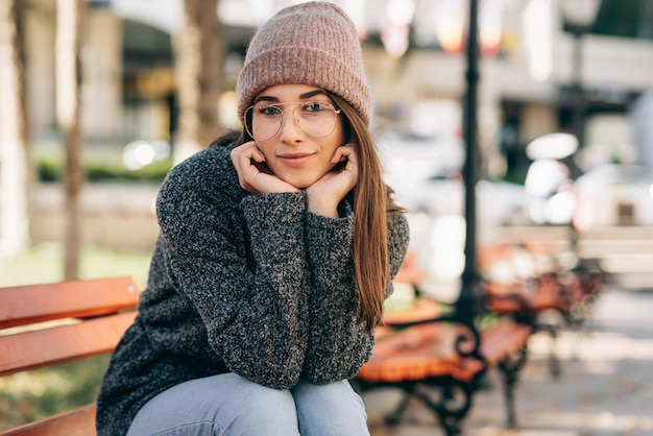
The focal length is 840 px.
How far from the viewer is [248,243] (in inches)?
93.0

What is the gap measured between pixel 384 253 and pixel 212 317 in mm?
515

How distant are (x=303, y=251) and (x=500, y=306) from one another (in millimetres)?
3536

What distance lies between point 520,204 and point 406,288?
27.3 feet

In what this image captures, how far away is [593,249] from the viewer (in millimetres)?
13133

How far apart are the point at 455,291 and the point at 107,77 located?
50.8ft

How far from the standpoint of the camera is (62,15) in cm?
694

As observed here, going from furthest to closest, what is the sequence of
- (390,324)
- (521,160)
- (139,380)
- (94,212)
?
(521,160) > (94,212) > (390,324) > (139,380)

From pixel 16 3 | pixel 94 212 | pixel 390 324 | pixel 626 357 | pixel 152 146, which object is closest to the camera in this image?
pixel 390 324

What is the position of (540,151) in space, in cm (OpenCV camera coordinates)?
(458, -142, 1792)

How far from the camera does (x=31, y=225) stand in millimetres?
10555

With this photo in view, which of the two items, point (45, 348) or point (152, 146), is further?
point (152, 146)

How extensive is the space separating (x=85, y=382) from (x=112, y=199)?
7.58m

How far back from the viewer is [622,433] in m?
4.85

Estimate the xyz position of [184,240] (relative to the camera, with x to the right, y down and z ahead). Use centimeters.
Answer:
(-38, 6, 222)

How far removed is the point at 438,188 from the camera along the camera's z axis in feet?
50.1

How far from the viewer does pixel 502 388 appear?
591cm

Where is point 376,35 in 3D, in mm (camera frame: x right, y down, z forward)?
(1348, -4952, 22797)

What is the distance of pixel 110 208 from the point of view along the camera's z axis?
41.0 ft

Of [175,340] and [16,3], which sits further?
[16,3]

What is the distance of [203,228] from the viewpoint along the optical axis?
2244 mm

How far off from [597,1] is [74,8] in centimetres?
750

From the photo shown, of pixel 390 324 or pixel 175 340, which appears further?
pixel 390 324
